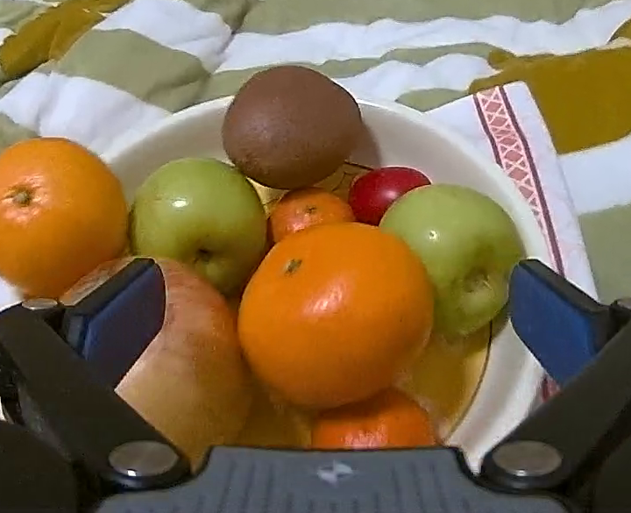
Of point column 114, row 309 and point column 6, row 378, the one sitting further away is point column 114, row 309.
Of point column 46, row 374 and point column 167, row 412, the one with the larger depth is point column 167, row 412.
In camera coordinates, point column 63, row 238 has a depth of 209 millimeters.
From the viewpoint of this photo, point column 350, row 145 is 256 millimeters away.
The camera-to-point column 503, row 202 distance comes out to 244 millimeters.
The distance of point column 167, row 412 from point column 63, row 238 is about 72 millimeters.
